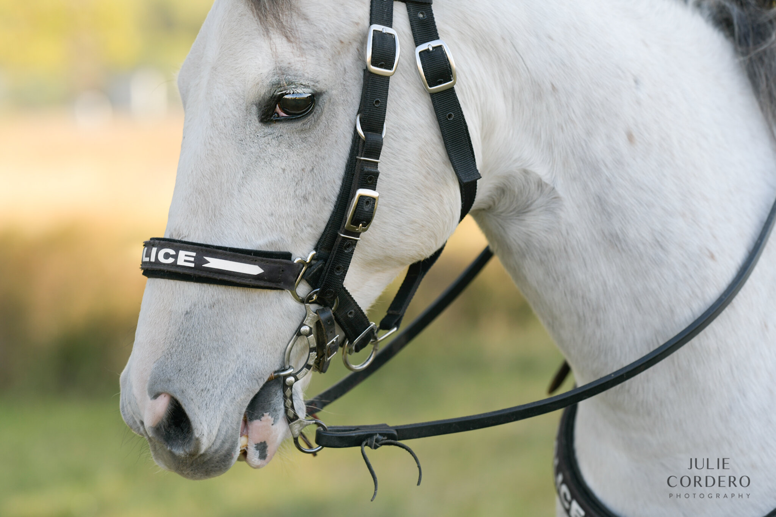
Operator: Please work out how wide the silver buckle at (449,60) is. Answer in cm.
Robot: 3.4 centimeters
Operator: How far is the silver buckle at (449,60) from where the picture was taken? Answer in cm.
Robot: 74.1 centimeters
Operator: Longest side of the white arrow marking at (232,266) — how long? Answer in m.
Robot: 0.053 meters
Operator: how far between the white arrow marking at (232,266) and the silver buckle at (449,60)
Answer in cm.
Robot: 27.0 centimeters
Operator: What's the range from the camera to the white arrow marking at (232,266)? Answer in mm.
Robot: 720 millimeters
